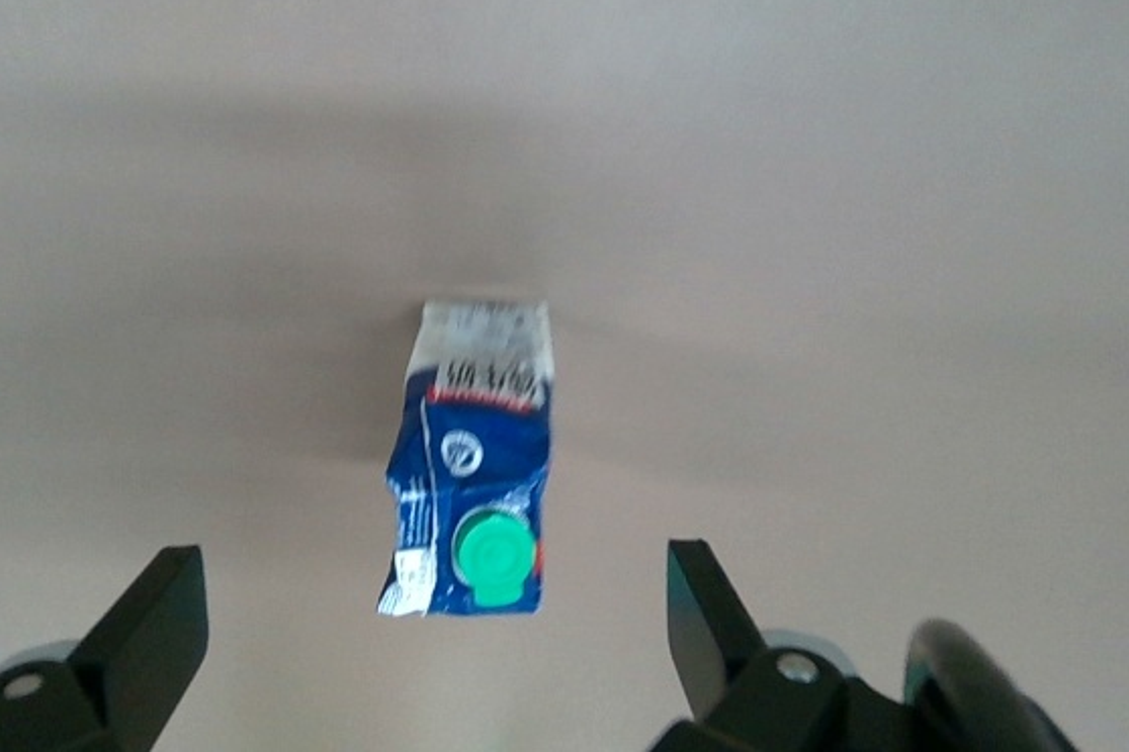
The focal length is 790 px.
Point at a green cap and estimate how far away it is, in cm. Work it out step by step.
Location: (494, 548)
Opposite edges: (494, 510), (494, 607)
Apparent size = 607 - 510 = 97 px
Physical size ≈ 3.9 cm
Distance from the camera = focal length * physical size / apparent size = 790 * 3.9 / 97 = 31.8 cm
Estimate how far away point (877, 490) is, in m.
0.516
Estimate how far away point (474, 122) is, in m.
0.459
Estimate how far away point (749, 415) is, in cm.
50.4
